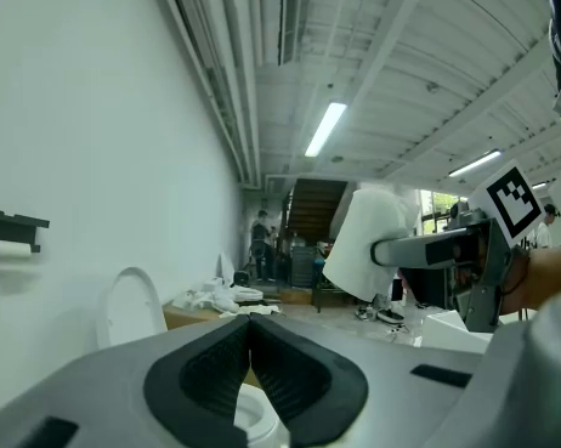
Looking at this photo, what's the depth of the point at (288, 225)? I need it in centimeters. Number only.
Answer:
505.3
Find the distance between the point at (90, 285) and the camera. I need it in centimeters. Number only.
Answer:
46.1
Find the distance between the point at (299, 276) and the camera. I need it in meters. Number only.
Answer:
3.848
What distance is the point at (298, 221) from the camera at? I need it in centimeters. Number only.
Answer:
508.7
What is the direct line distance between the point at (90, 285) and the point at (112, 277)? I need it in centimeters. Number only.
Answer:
12.8
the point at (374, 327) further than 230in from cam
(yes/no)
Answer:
no
